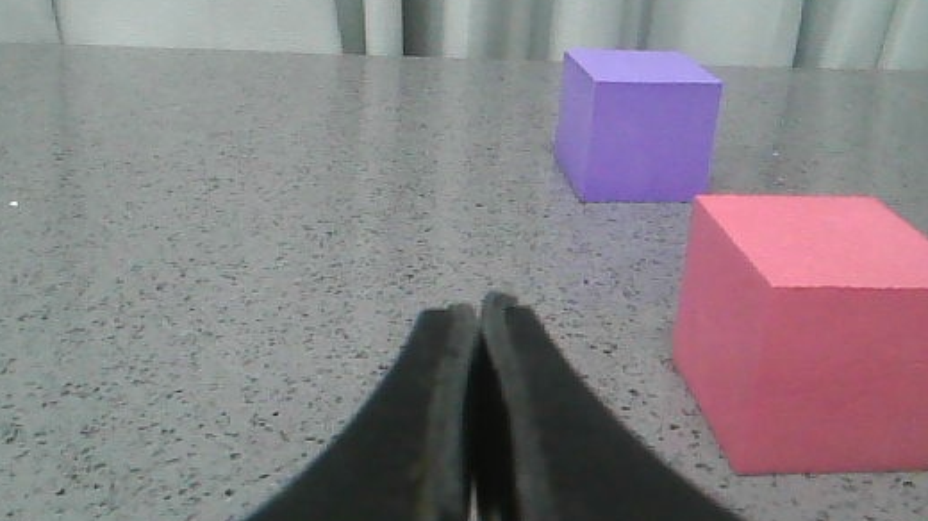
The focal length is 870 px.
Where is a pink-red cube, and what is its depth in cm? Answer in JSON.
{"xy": [827, 325], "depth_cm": 22.6}
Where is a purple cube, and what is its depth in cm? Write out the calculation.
Pixel: (638, 107)
Edge pixels: (559, 123), (714, 130)
Span in the image = sqrt((714 - 559)^2 + (130 - 123)^2) = 155 px
Physical span ≈ 7.8 cm
Depth = focal length * physical span / span in the image = 870 * 7.8 / 155 = 43.8 cm
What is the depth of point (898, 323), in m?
0.23
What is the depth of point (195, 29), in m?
0.64
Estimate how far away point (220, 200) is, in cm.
39.1
